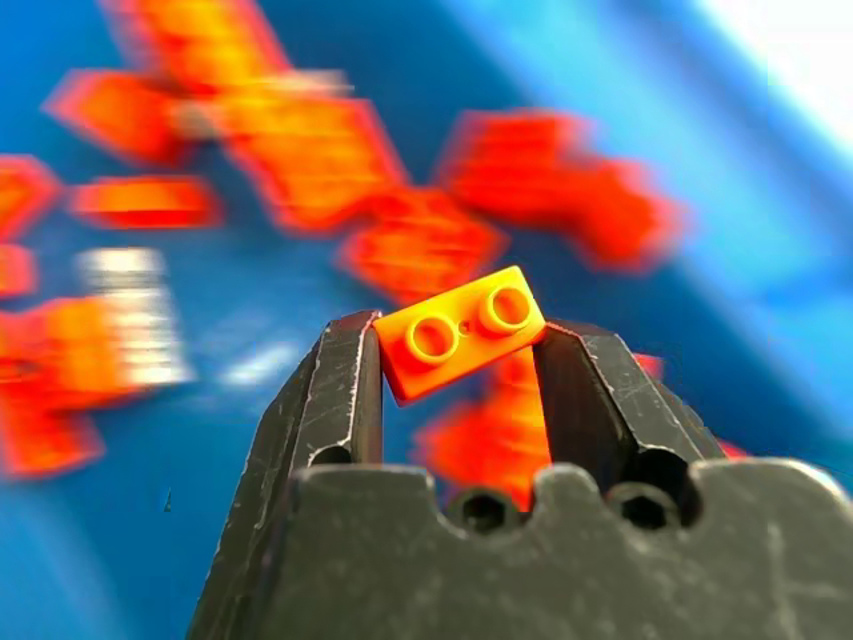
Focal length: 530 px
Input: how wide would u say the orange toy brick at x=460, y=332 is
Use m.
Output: 0.016 m
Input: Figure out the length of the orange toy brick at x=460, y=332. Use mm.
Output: 30 mm
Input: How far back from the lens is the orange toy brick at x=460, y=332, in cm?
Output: 10.0 cm
